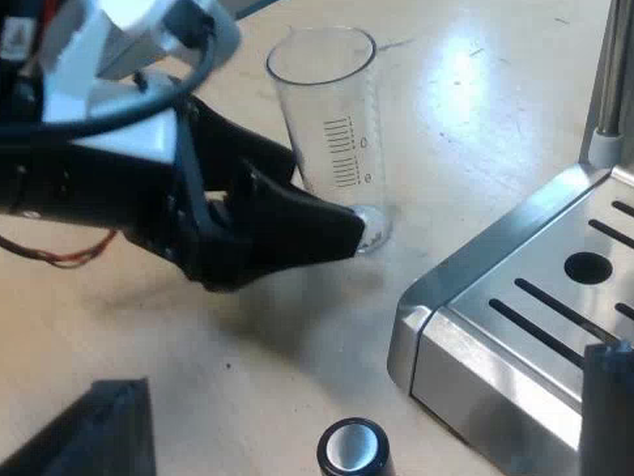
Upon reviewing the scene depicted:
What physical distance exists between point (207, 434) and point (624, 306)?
0.190 meters

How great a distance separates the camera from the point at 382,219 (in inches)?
16.68

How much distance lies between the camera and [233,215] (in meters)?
0.318

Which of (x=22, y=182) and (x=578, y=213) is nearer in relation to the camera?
(x=22, y=182)

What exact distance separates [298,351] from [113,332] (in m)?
0.102

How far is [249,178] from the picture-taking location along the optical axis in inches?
12.47

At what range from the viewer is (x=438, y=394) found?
0.327 metres

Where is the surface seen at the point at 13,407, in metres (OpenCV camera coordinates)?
(-0.147, 0.082, 0.399)

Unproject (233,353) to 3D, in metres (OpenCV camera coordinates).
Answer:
(-0.041, 0.057, 0.398)

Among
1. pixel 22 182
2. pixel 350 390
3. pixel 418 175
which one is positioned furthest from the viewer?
pixel 418 175

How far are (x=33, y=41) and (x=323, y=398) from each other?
0.197m

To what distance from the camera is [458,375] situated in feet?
1.018

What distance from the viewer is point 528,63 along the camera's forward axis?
0.541 meters

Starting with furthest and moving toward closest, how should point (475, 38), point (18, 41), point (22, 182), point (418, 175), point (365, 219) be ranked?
point (475, 38) → point (418, 175) → point (365, 219) → point (22, 182) → point (18, 41)

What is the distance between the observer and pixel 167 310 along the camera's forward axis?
428 mm

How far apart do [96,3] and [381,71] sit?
11.60 inches

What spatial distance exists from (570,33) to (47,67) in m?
0.388

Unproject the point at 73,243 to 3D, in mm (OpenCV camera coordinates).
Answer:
(-143, 3, 481)

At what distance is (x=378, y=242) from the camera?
0.432 metres

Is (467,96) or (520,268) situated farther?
(467,96)

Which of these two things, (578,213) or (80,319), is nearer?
(578,213)

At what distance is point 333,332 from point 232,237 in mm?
115

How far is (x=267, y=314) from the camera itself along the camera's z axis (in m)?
0.414
